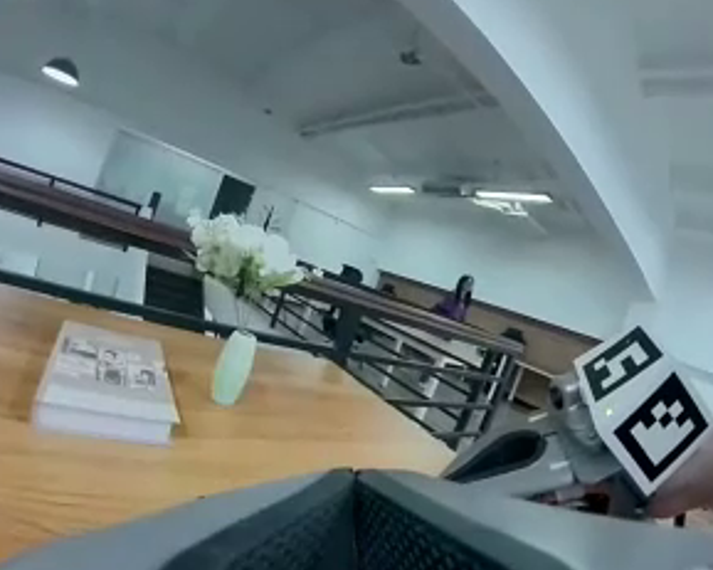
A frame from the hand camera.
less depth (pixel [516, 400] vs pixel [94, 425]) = Pixel [94, 425]
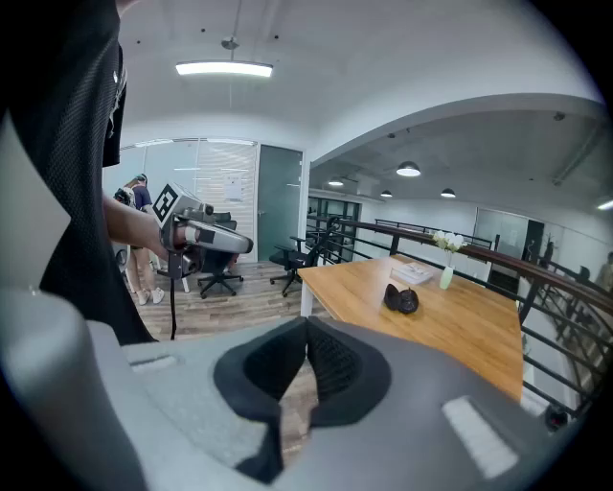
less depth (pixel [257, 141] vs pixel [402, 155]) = Pixel [257, 141]
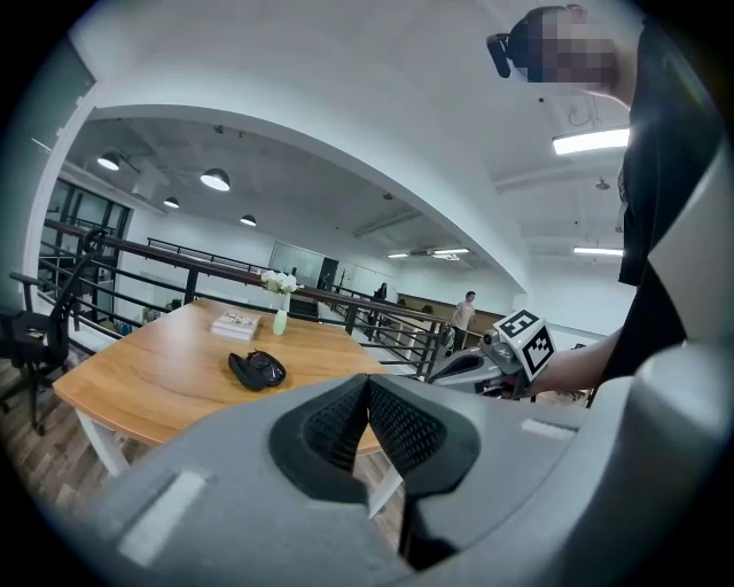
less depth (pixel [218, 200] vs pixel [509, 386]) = Pixel [509, 386]
